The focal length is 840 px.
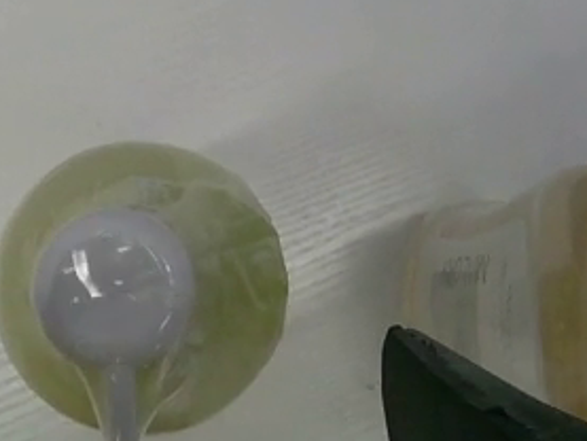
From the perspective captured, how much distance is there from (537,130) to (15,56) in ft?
0.674

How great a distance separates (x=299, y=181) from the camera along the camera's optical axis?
1.079 feet

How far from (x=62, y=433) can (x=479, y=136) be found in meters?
0.198

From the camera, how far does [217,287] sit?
184 mm

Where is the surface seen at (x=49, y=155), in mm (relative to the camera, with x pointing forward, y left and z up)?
(318, 95, 25)

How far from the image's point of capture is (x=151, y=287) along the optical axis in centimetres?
15.4

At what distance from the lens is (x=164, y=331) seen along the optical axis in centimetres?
15.5

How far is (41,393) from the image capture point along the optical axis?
19.9 cm

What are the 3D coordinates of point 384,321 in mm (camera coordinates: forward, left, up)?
(328, -34, -39)

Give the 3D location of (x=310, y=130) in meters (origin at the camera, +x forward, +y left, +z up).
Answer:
(0.331, -0.006, 0.035)

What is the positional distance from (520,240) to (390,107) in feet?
0.440

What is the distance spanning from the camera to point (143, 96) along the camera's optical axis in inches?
12.77

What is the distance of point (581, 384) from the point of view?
7.06 inches

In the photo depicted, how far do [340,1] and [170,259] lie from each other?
207 millimetres

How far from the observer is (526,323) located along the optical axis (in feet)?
0.648

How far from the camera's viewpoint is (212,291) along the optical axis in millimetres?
181
